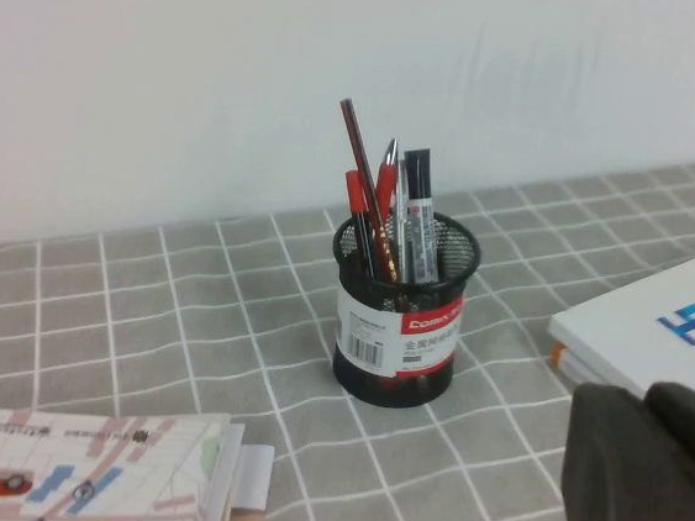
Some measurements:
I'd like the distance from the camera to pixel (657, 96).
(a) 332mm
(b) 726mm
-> (b)
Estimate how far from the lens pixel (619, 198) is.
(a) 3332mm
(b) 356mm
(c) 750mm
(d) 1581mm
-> (c)
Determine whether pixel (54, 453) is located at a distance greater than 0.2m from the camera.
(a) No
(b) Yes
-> (b)
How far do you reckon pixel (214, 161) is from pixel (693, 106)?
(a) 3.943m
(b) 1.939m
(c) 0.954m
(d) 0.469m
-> (d)
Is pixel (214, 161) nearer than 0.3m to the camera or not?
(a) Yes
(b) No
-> (b)
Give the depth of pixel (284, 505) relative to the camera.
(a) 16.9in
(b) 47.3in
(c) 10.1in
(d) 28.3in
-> (a)
